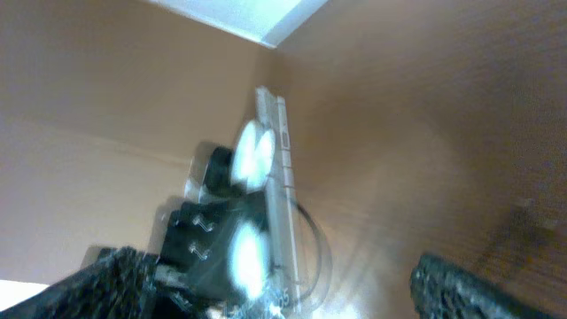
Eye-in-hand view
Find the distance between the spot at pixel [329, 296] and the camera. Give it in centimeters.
About 33.4 centimeters from the camera.
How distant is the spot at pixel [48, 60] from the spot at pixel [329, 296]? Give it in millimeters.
Looks like 861 millimeters.
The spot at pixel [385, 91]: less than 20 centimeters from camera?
Nope.
